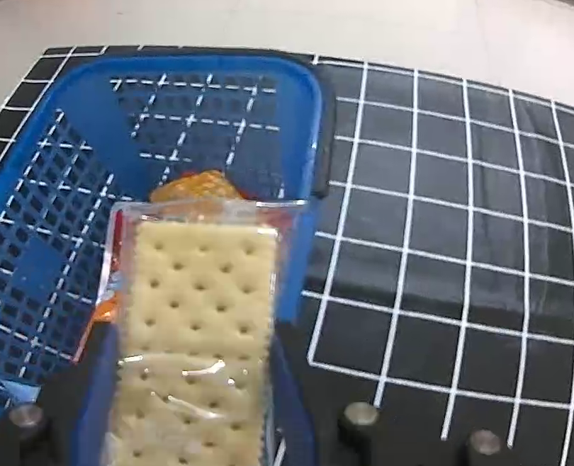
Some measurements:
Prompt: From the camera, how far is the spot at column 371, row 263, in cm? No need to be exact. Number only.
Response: 29

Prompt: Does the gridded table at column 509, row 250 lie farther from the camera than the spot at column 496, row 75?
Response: No

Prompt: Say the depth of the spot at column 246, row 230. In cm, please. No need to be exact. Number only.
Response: 12

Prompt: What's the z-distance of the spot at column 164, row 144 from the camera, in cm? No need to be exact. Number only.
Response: 29

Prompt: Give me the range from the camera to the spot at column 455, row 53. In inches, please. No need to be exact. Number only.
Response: 39

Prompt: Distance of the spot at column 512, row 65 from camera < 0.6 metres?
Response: No

